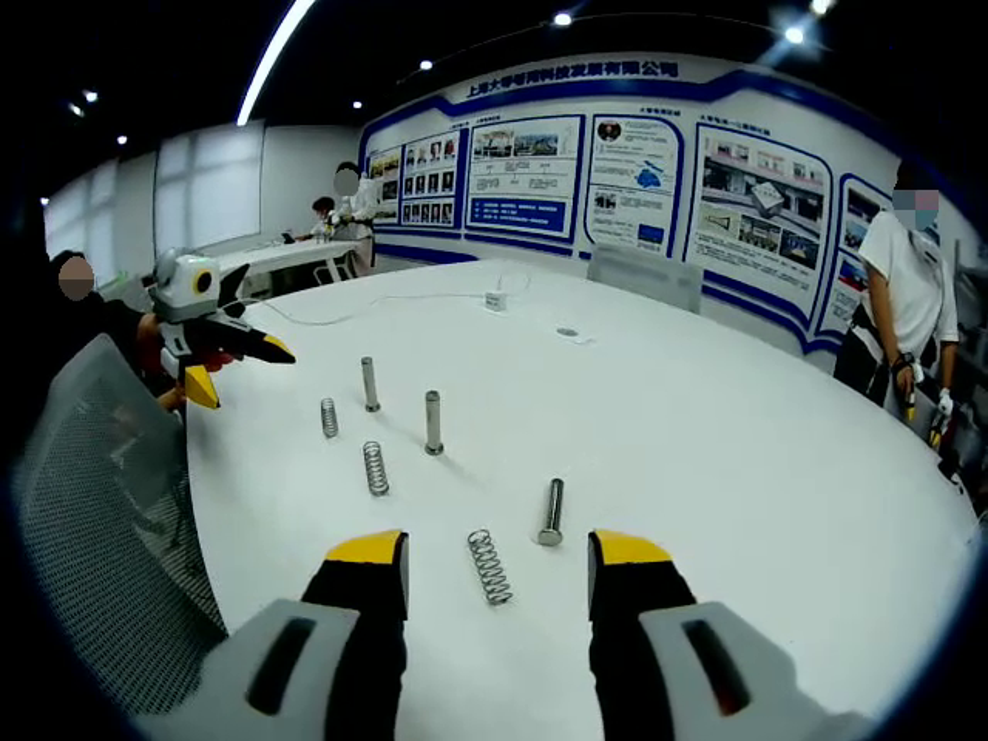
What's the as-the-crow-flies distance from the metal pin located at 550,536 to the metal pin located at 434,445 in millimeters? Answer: 127 millimetres
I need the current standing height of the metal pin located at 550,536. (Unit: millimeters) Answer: 15 millimetres
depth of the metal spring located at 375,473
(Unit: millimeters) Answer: 244 millimetres
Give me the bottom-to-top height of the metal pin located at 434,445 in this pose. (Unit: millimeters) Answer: 56 millimetres
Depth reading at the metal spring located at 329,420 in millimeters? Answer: 288 millimetres
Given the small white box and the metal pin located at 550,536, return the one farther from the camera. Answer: The small white box
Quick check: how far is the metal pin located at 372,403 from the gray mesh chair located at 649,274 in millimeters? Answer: 1060 millimetres
